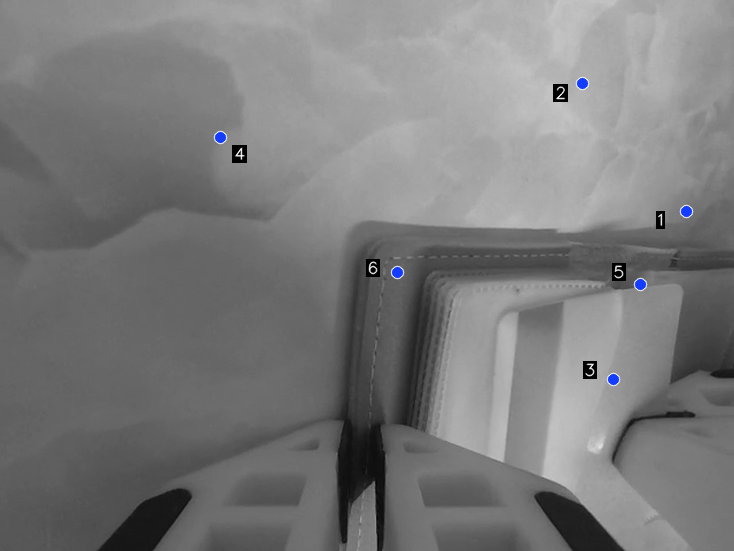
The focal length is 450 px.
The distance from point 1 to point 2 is 3 inches.
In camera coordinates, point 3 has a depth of 5 inches.
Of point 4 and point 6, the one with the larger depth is point 6.
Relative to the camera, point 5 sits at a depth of 5 inches.
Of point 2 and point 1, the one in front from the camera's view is point 2.
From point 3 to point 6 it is 3 inches.
